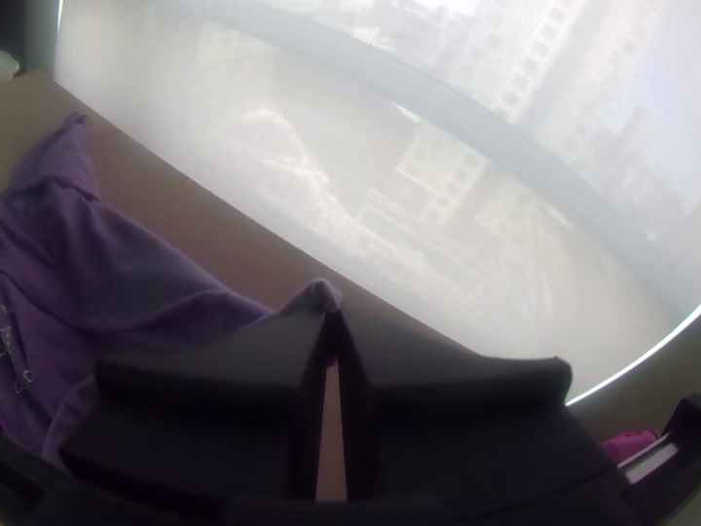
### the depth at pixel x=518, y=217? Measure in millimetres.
About 476 mm.

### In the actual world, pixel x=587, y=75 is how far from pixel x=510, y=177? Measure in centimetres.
About 19.5 cm.

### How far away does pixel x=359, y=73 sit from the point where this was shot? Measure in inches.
About 17.1 in.

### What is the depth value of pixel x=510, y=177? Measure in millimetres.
About 444 mm.

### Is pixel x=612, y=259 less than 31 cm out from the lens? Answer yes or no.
No.

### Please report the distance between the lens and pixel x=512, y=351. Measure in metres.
About 0.638 m.

